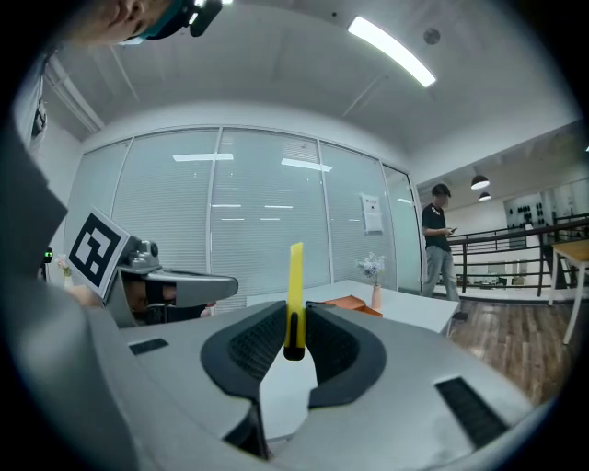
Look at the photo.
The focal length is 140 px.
Estimate the distance that separates the yellow utility knife @ x=294, y=295 and the surface at x=306, y=163.
Options: 14 feet | 9 feet | 5 feet
5 feet
Depth of the surface at x=261, y=176 from the viewer?
Options: 2 feet | 4 feet | 8 feet
4 feet
What's the distance between the surface at x=261, y=176 and the surface at x=244, y=135?
Options: 3 feet | 4 feet | 2 feet | 7 feet
2 feet
Kindly provide the distance between the surface at x=391, y=138 and the surface at x=258, y=160.
Options: 36 feet | 10 feet | 5 feet | 19 feet
10 feet
